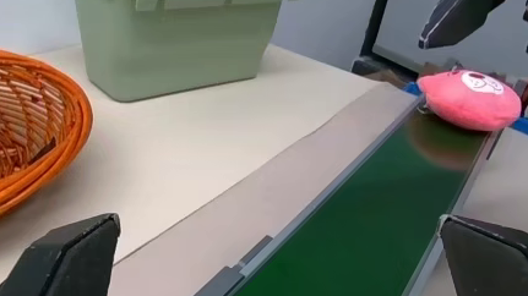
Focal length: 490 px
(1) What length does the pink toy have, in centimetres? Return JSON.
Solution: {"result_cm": 10.5}
